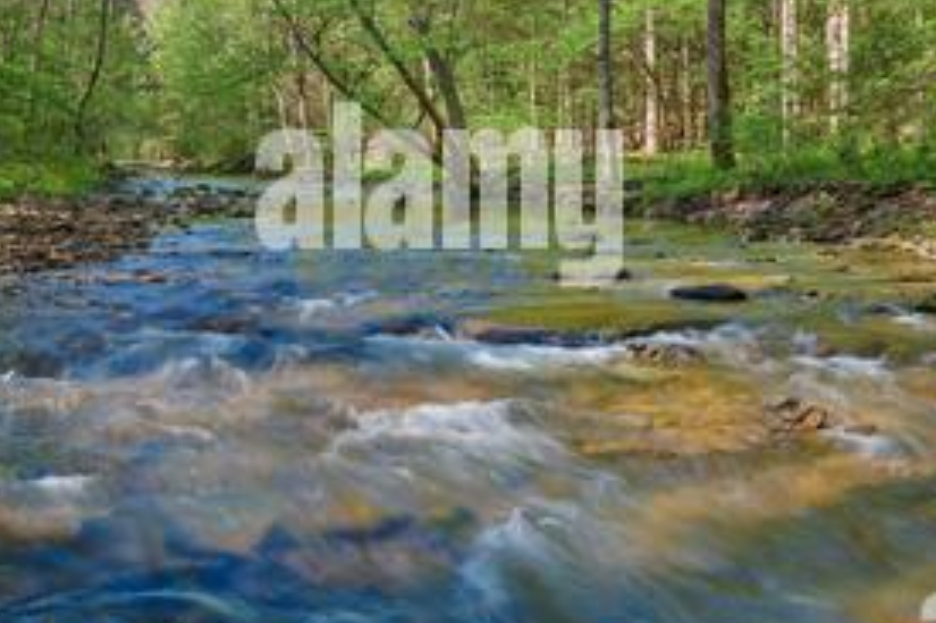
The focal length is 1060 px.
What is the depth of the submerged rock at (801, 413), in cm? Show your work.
Edge pixels: (770, 413), (833, 418)
Actual size ≈ 30.6 cm
Apparent size = √((833 - 770)² + (418 - 413)²) = 63 px
Distance = focal length × actual size / apparent size = 1060 × 30.6 / 63 = 514.9 cm
